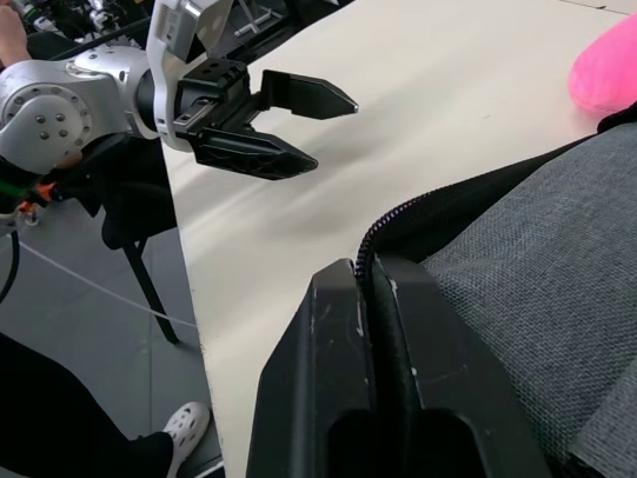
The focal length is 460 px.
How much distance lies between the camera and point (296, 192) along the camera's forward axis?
34.8 cm

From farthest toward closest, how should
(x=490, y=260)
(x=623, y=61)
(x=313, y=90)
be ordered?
(x=313, y=90)
(x=623, y=61)
(x=490, y=260)

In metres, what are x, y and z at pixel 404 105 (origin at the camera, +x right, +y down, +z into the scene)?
(0.069, -0.108, 0.373)

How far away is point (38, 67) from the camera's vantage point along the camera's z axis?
1.029 feet

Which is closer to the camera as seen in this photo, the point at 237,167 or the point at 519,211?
the point at 519,211

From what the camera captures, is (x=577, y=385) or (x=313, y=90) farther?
(x=313, y=90)

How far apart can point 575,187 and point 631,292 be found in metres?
0.034

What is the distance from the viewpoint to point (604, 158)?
4.75 inches

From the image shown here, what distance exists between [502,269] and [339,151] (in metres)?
0.279

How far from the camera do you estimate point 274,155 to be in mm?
272

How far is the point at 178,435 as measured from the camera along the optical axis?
1.046 m

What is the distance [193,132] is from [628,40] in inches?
10.05

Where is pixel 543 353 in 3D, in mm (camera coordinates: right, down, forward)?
(39, 20, 81)

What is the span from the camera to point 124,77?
31.6cm

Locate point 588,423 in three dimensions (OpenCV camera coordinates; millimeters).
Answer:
(42, 29, 71)

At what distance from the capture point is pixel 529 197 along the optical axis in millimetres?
113

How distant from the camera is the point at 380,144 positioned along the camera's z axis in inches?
13.71

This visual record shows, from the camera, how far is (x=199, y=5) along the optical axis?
0.826ft

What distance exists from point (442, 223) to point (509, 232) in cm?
1.7

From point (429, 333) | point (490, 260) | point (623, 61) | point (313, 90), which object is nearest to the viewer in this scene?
point (429, 333)

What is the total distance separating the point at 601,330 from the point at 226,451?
197mm

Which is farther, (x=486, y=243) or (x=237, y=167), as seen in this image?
(x=237, y=167)
